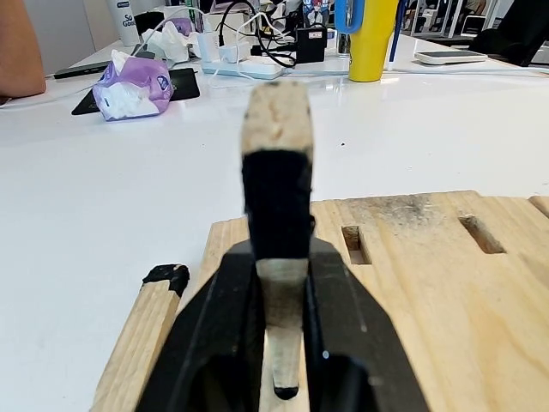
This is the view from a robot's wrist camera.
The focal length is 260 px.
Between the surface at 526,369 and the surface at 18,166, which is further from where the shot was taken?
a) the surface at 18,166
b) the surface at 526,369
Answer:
a
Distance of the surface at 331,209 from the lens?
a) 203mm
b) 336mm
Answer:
a
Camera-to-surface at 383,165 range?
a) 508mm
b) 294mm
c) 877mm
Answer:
b
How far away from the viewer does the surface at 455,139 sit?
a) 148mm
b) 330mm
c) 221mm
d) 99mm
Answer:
b
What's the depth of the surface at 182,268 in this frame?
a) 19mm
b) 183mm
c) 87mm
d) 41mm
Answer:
b
